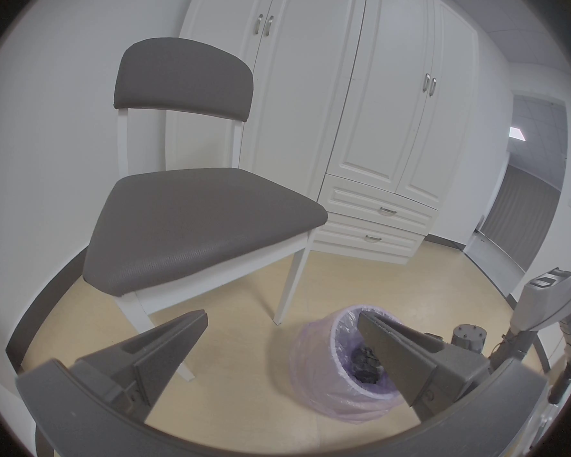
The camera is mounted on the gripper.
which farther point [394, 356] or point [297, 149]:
Point [297, 149].
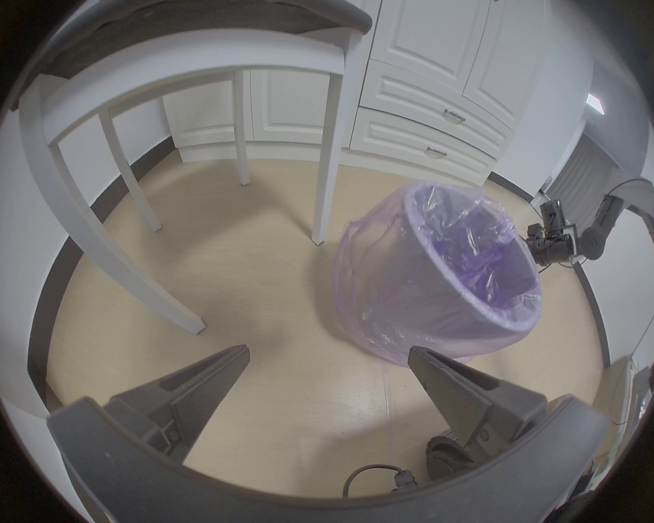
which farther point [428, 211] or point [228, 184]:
Point [228, 184].
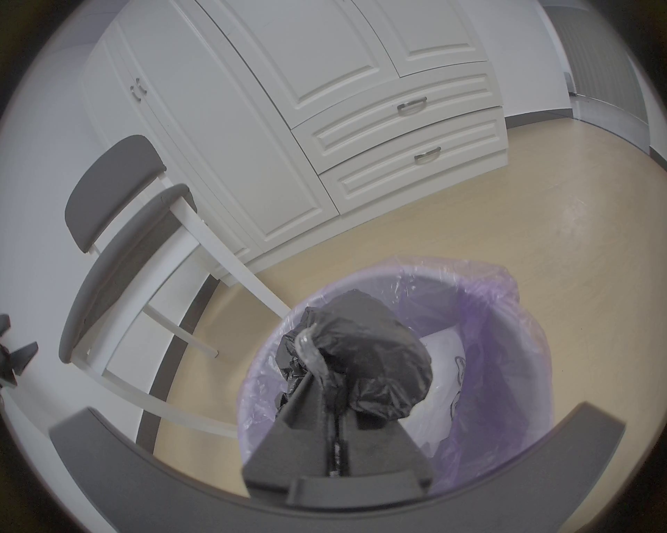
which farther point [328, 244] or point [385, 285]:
Point [328, 244].
